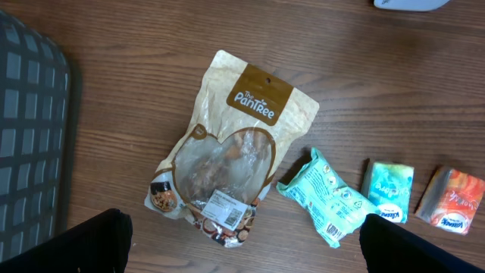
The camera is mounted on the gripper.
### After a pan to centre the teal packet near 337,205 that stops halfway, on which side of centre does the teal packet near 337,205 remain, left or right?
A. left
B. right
B.

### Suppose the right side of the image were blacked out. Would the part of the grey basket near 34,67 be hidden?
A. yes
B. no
B.

